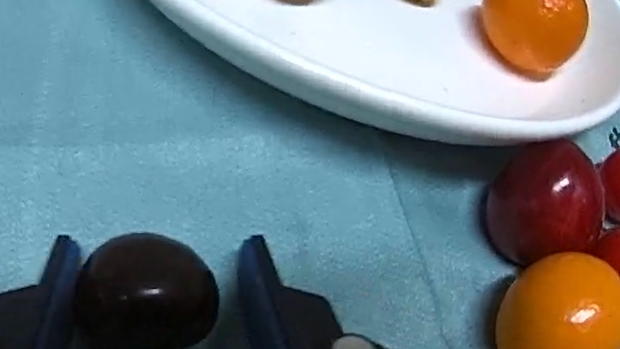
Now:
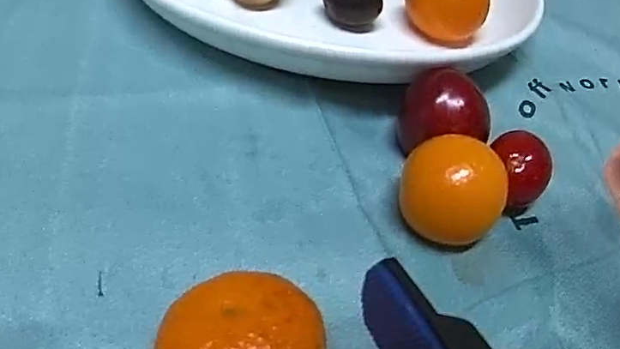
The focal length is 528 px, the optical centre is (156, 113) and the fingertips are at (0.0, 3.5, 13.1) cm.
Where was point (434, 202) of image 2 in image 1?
[551, 348]
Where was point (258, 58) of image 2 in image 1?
[306, 97]
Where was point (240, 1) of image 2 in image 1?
out of view
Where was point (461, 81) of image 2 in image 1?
[580, 161]
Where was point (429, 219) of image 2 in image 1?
out of view
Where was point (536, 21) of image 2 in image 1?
out of view
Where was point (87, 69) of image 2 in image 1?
[51, 95]
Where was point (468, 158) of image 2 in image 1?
[594, 291]
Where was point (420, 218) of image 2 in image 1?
out of view
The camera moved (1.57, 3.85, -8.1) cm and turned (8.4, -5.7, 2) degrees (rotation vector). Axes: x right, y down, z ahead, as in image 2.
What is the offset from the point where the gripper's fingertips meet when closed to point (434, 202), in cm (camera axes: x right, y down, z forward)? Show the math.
Same point in image 1: (551, 348)
Lens distortion: too large to triangulate
Depth by eye ≈ 15.0 cm
Right of the camera ≈ 8.8 cm
Down from the camera ≈ 2.8 cm
From the fingertips = (right, down, depth) - fingertips = (8.8, 2.8, 15.0) - (0.0, 3.5, 13.1) = (8.8, -0.7, 1.9) cm
If I closed now, would that point be between the fingertips? no
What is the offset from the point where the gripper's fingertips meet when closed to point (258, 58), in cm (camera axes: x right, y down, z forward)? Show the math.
Same point in image 1: (306, 97)
Lens distortion: small
With the camera's turn undone = (306, 97) rotated by (-8.4, 5.7, -2) degrees = (366, 169)
Disparity in y = 169 - 58 = 111 px
Pixels from centre = 169 - 113 = 56 px
Depth = (focal length * move down - pixels from centre * move ahead) / disparity = (528 * 3.85 - 56 * (-8.1)) / 111 = (2032.8 - (-453.6)) / 111 = 2486.4 / 111 = 22.4 cm
Right of the camera = (x - centre x) * depth / focal length = (258 - 156) * 22.4 / 528 = 4.3 cm
Down from the camera = (y - centre y) * depth / focal length = (58 - 113) * 22.4 / 528 = -2.3 cm
From the fingertips = (right, down, depth) - fingertips = (4.3, -2.3, 22.4) - (0.0, 3.5, 13.1) = (4.3, -5.8, 9.3) cm
If I closed now, would that point be between the fingertips? no
